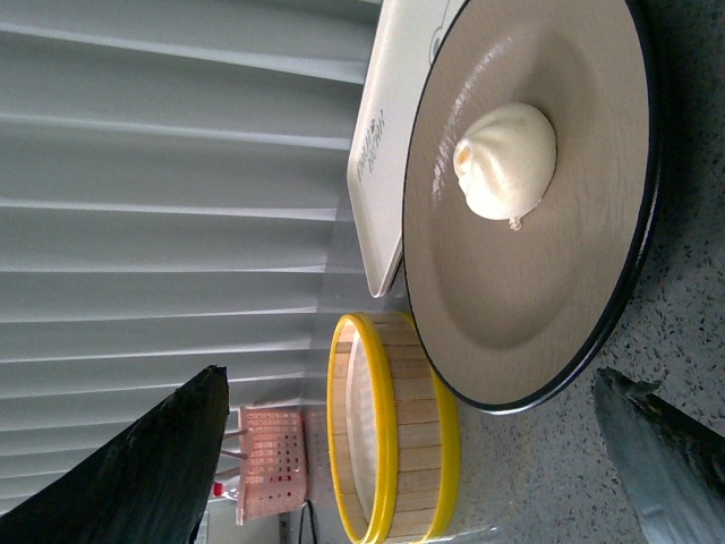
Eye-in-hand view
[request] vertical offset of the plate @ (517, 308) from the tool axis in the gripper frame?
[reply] down: 2.5 inches
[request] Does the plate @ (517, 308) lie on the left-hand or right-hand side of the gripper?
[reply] right
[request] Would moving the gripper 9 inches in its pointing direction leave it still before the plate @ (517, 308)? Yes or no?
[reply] no
